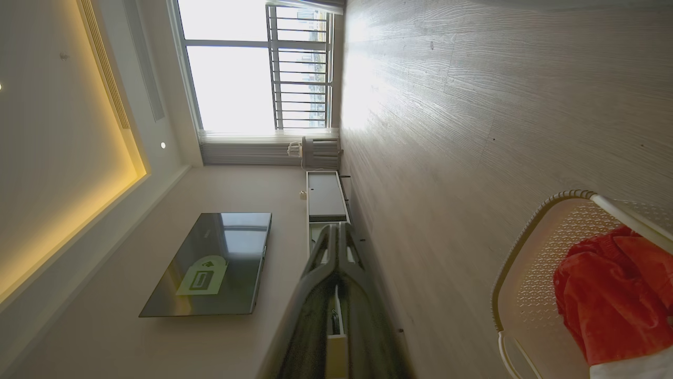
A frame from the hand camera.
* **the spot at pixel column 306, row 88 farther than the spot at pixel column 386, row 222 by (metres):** 1.99
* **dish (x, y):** dish not found
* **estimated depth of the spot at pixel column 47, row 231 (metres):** 2.05
